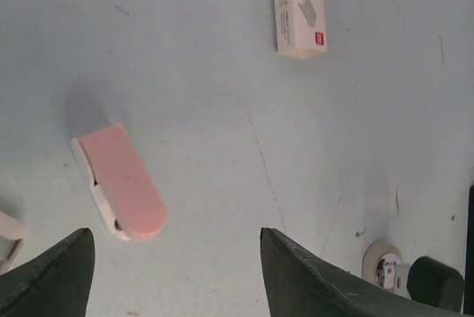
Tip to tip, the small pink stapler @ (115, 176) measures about 6 centimeters.
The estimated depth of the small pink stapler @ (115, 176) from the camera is 19 centimeters.
